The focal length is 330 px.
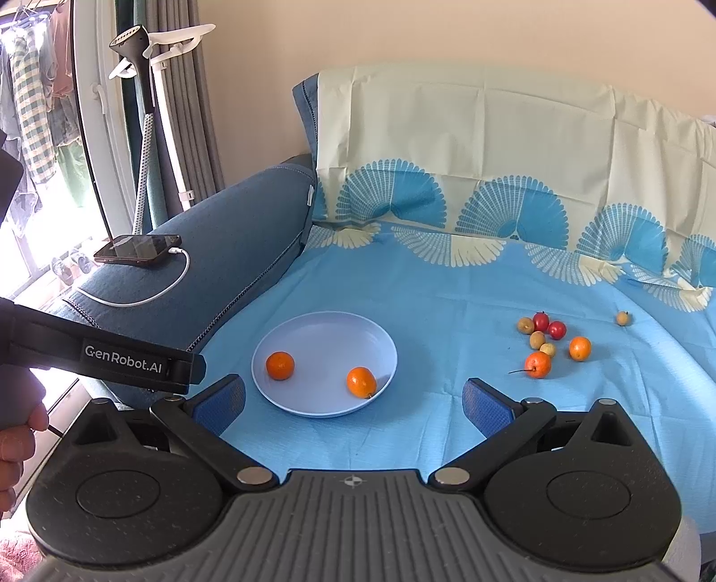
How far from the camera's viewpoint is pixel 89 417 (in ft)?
0.221

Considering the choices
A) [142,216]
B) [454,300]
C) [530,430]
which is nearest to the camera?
[530,430]

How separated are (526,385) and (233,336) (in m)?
0.439

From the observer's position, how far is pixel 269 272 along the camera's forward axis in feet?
2.127

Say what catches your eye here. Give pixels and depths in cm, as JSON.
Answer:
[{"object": "garment steamer stand", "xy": [148, 112], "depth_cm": 65.9}, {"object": "pale blue plate", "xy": [327, 336], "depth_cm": 50.7}, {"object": "black phone", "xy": [139, 249], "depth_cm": 43.2}]

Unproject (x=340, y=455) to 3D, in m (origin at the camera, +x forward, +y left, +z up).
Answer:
(0.356, 0.017, -0.176)

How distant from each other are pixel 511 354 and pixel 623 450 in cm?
44.9

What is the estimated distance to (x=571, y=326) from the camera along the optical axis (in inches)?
19.47

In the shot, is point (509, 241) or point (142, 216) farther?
point (142, 216)

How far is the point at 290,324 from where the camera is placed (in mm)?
514

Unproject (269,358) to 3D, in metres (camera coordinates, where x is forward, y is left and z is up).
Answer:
(0.444, 0.117, -0.079)

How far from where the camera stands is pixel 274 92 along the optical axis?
2.910ft

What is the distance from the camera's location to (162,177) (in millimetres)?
849

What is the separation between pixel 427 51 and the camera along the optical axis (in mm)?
676

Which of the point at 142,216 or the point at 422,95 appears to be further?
the point at 142,216

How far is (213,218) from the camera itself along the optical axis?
0.555m

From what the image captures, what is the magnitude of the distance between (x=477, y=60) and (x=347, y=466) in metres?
0.902

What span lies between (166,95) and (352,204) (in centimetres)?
62.0
